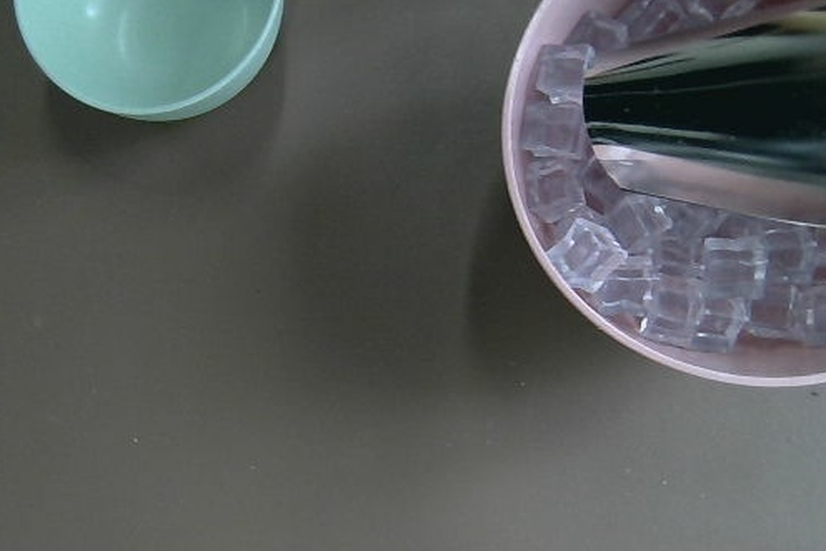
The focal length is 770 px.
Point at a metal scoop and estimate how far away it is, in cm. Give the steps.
Position in the image: (773, 114)
Edge pixels: (747, 17), (747, 213)
Size in the image = 213 - 17 = 196 px
Real size ≈ 7.6 cm
Distance = focal length * real size / size in the image = 770 * 7.6 / 196 = 29.9 cm
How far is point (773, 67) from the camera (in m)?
0.286
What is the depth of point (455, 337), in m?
0.397
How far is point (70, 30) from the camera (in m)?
0.399
